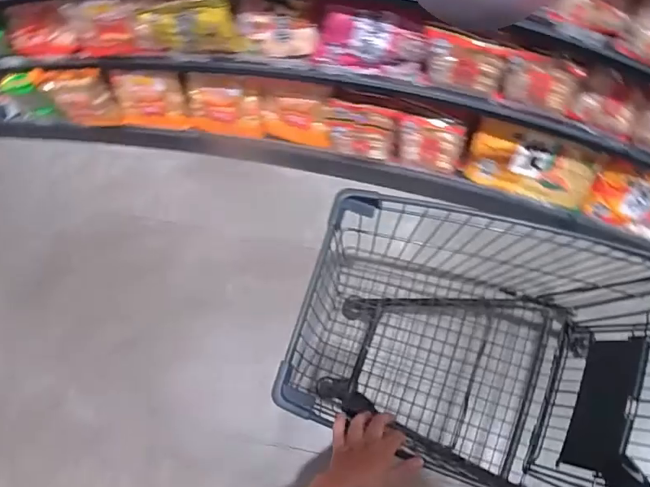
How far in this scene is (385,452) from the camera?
60.1cm

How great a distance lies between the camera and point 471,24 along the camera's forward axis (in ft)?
2.849

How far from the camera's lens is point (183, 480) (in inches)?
52.71

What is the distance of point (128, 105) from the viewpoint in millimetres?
1445

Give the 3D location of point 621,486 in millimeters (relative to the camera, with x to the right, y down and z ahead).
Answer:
(398, 298, 510)

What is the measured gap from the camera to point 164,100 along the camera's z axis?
1389 millimetres

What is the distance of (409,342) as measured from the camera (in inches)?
39.15

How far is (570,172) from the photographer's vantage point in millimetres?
1274

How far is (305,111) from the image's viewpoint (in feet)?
4.432

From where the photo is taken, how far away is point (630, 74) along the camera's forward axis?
34.81 inches

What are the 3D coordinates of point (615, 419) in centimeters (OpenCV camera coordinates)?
(53.1, 29.3, 74.6)
